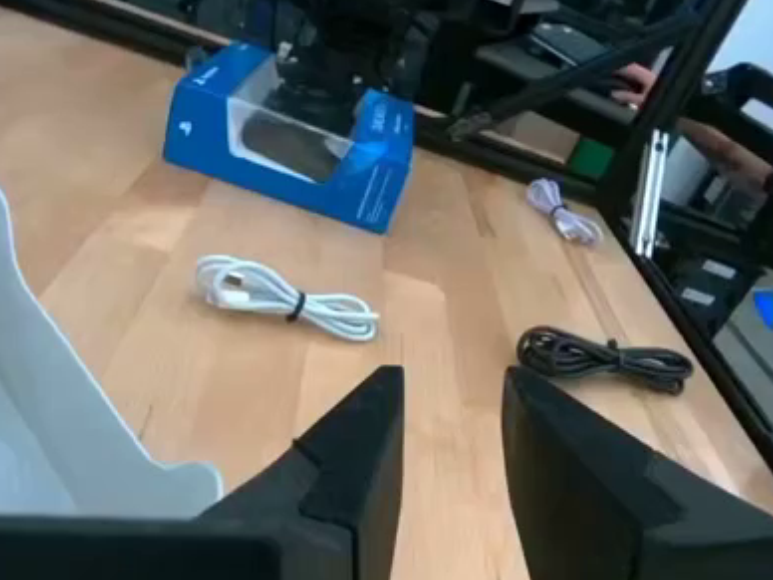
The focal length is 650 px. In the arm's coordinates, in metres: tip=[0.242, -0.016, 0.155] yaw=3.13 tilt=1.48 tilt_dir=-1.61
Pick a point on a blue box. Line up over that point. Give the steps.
Blue box: pixel (333, 174)
Where the gripper would land: below the image
Offset right in the image ≈ -0.030 m
Offset up in the image ≈ 0.417 m
Image right, in the arm's axes = (cos(yaw), sin(yaw)) = (cos(3.13), sin(3.13)) = (-1.000, 0.012)
Image up, in the arm's axes = (-sin(yaw), cos(yaw)) = (-0.012, -1.000)
Move = offset right × image right + offset up × image up = -0.030 × (-1.000, 0.012) + 0.417 × (-0.012, -1.000) = (0.025, -0.417) m
New position = tip + move = (0.242, -0.016) + (0.025, -0.417) = (0.267, -0.433) m
Distance to move = √(0.025² + (-0.417)²) = 0.418 m
Lined up before the move (within 0.02 m)? 0.418 ≥ 0.02, so no
